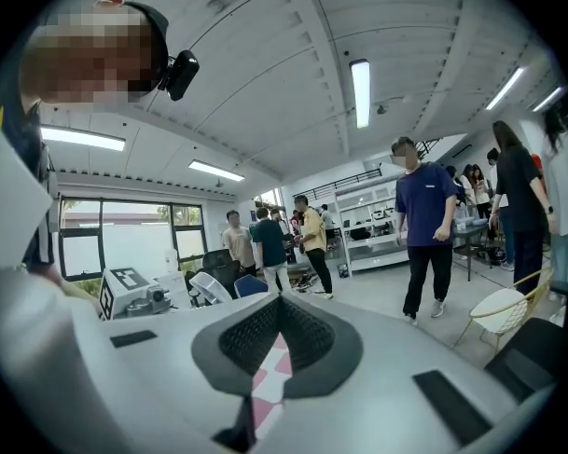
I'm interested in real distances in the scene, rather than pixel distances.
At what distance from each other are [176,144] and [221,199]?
2.54m

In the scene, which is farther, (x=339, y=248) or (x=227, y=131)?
(x=339, y=248)

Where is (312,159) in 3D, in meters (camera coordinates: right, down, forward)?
(0.737, -1.702, 3.337)

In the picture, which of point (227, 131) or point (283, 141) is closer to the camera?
point (227, 131)

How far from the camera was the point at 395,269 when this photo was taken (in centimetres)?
226.8

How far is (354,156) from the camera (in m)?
3.04

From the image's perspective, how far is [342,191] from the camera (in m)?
2.91

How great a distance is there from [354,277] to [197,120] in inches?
148.21

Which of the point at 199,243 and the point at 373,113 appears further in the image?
the point at 199,243

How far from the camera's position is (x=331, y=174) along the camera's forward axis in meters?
6.82

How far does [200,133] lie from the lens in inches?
67.52

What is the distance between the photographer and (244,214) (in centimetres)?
519.4

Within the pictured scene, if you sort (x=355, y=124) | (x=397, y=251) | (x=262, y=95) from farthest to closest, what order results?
1. (x=397, y=251)
2. (x=355, y=124)
3. (x=262, y=95)

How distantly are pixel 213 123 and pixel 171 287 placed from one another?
125.59 inches

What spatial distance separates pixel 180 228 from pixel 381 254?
5.04 m

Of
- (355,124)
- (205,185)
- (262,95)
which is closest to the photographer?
(262,95)

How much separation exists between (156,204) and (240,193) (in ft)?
8.54

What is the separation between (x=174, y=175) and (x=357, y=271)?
4534 mm

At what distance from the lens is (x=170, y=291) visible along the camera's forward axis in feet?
7.71

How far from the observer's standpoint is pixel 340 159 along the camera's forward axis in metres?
3.20

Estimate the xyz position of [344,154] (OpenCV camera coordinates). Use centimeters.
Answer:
(151.1, -180.3, 312.0)

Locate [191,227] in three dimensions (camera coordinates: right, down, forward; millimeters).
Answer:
(-2557, 31, 3493)

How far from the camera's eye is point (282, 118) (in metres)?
1.85
